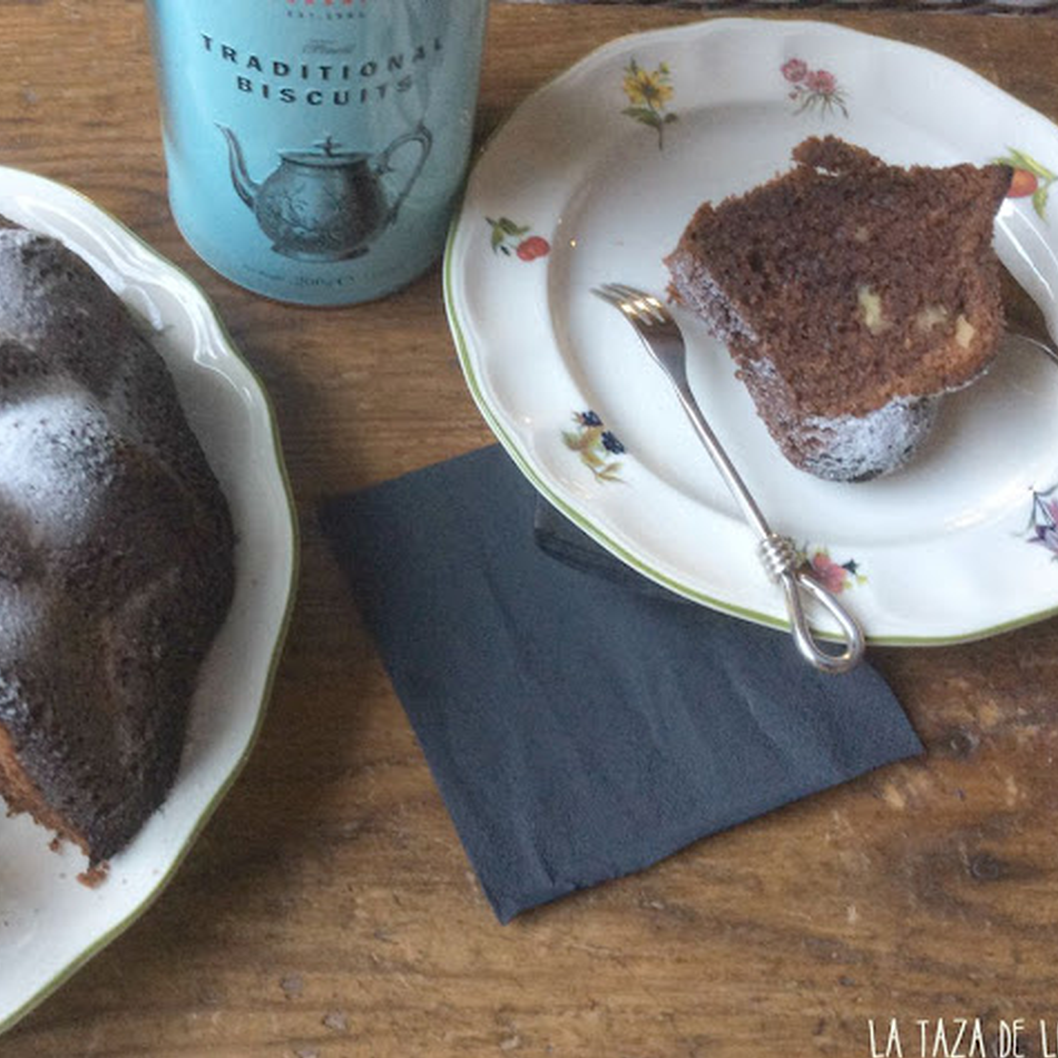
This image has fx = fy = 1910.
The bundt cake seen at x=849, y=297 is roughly 9.0 cm across.
